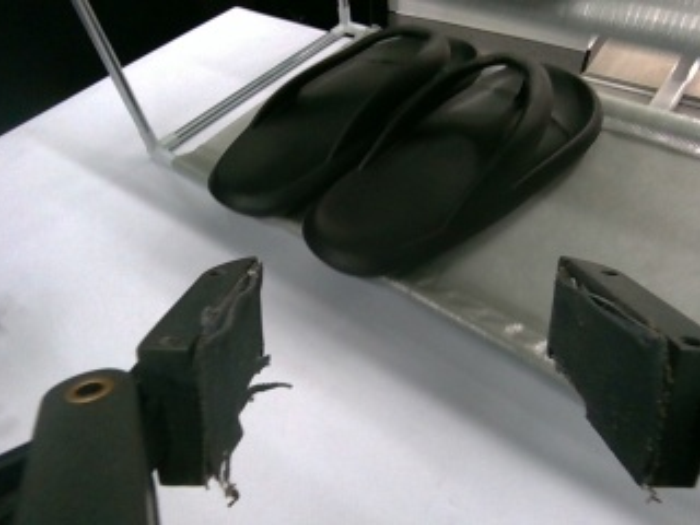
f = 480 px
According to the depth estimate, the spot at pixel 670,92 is 385 mm from the camera.
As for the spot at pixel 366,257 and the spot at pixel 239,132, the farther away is the spot at pixel 239,132.
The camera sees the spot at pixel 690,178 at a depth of 331 mm.
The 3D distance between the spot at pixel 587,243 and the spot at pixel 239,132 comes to 299 mm.
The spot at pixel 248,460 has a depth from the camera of 249 mm.
